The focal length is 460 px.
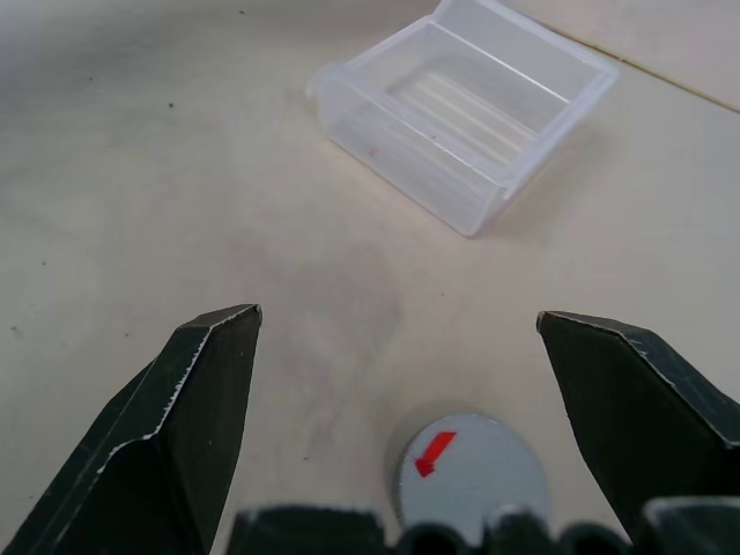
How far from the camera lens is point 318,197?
21.6 centimetres

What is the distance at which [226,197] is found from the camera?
0.21 m

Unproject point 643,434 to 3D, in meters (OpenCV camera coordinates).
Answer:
(0.042, 0.024, 0.068)

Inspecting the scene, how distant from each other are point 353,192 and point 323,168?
20mm

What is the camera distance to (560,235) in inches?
8.63

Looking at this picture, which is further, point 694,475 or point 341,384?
point 341,384

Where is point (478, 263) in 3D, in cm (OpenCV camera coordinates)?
(5.2, -0.5, 20.6)

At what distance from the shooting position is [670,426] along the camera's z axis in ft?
0.21

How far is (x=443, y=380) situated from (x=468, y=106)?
0.16 m

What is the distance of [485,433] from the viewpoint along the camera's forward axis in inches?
5.44

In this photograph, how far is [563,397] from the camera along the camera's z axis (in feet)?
0.30

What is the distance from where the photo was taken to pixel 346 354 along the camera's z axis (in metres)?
0.18

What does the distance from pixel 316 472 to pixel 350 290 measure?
2.83 inches

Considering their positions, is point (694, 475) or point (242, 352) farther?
point (242, 352)

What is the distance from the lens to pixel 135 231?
19.1cm

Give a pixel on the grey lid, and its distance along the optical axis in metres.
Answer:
[468,472], 0.134 metres

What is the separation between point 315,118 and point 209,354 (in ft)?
0.64

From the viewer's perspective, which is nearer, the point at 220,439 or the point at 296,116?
the point at 220,439
